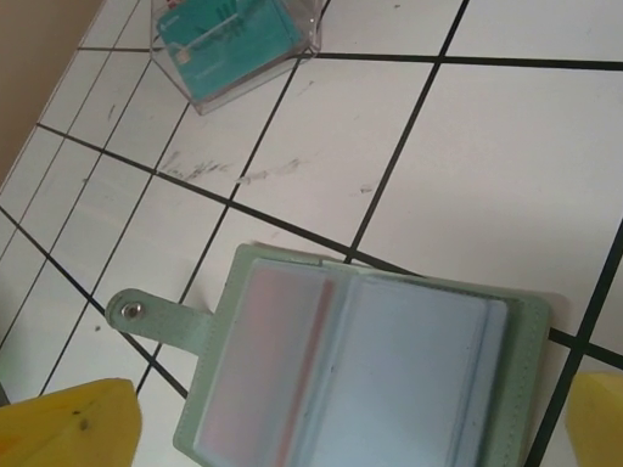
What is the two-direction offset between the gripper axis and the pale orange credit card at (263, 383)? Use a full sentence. The in-plane displacement from the gripper axis to the pale orange credit card at (263, 383) amounts to 36 mm to the left and 82 mm down.
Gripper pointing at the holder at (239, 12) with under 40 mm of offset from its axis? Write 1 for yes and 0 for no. 0
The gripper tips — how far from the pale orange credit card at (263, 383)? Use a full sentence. The distance from the fingertips to the pale orange credit card at (263, 383) is 125 mm.
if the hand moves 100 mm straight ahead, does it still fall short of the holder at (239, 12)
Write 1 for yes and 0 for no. 1
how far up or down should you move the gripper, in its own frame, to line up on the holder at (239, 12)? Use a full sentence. The gripper's vertical error to the holder at (239, 12), expressed in its own frame, is 58 mm up.
